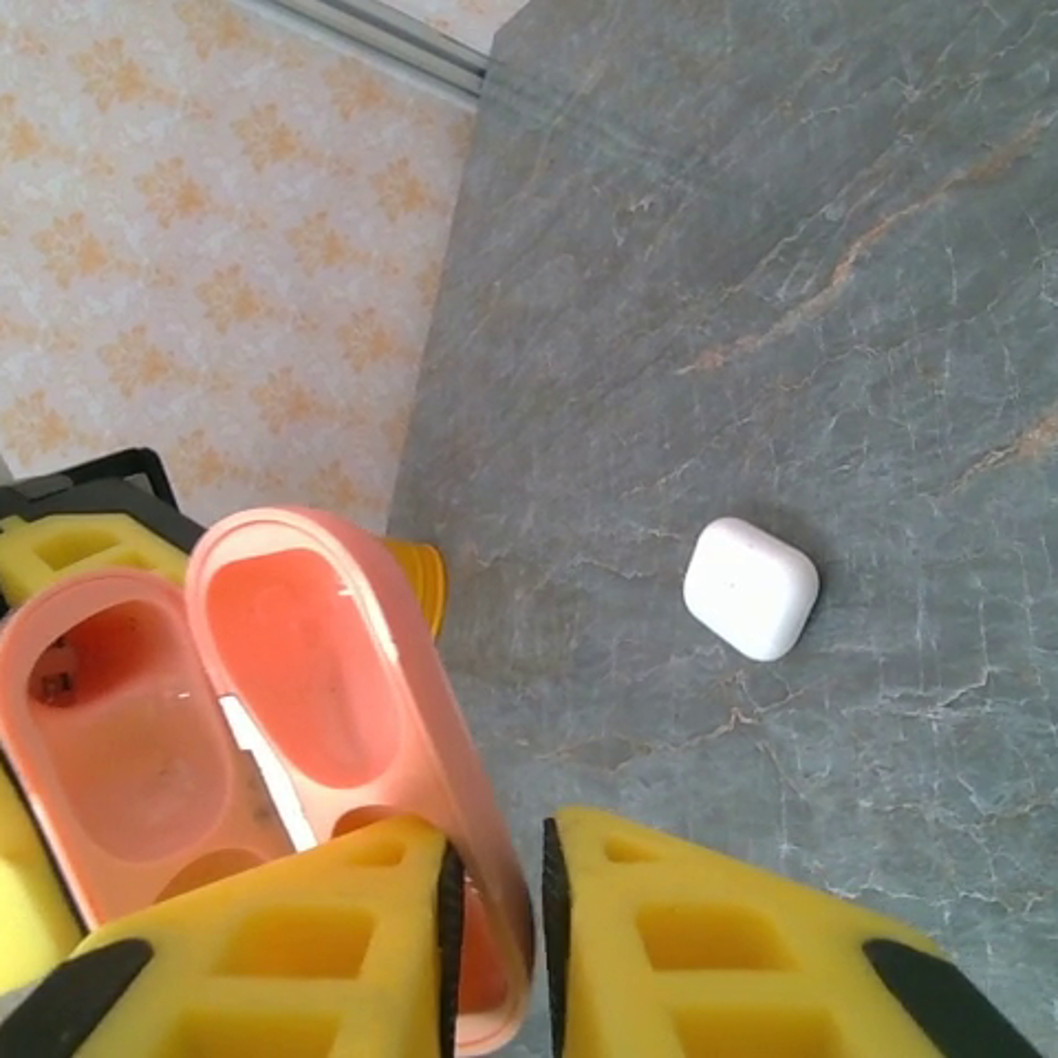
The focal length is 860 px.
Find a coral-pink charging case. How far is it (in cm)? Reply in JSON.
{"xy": [144, 704], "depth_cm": 9.9}
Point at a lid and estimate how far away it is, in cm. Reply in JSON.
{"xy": [314, 644], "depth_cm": 9.0}
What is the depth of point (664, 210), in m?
0.454
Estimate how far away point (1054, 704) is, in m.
0.239
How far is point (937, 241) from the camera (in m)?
0.301
